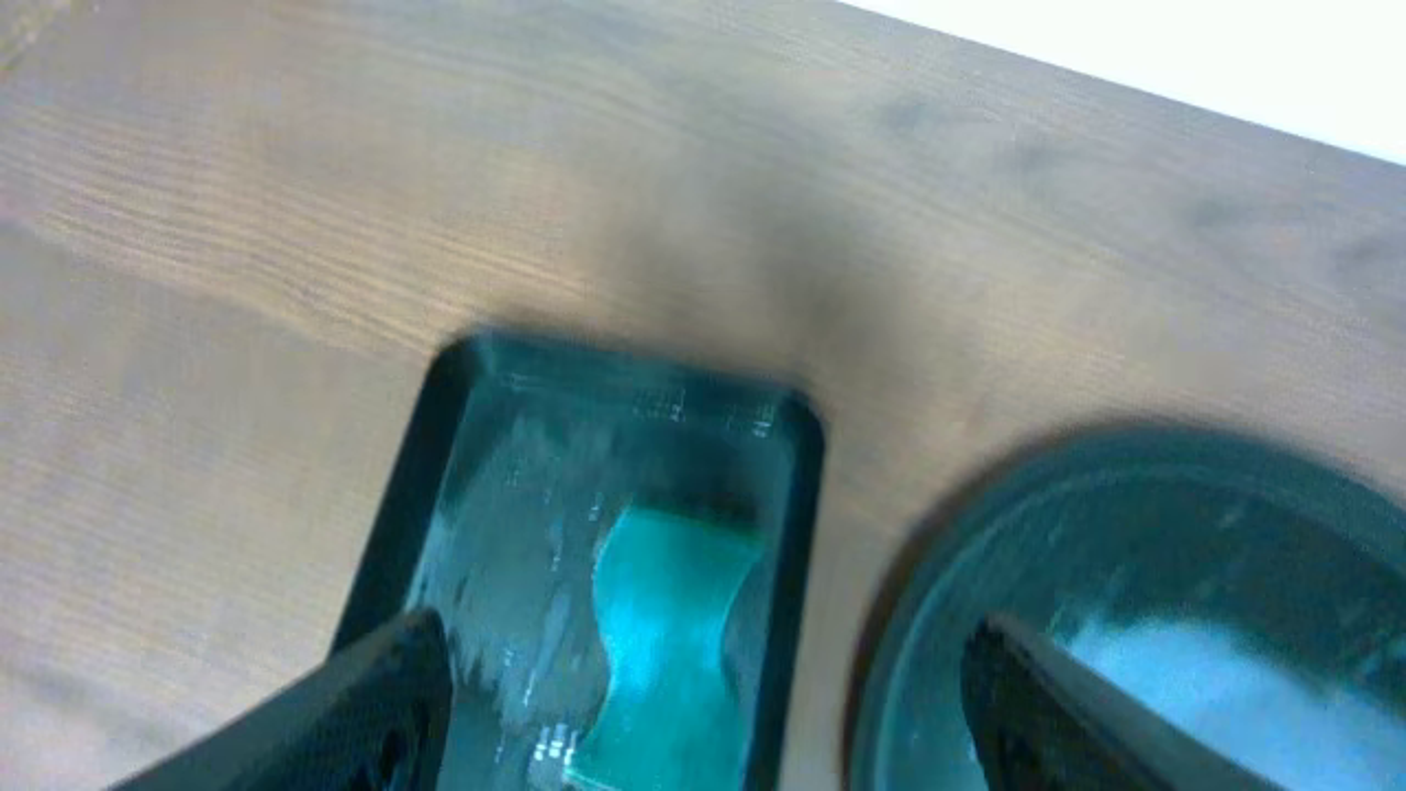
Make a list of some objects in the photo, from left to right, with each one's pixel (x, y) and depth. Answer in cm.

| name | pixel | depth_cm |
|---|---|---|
| black rectangular tray | [519, 453] | 35.6 |
| green object | [666, 587] | 31.0 |
| dark round plate | [1246, 592] | 34.9 |

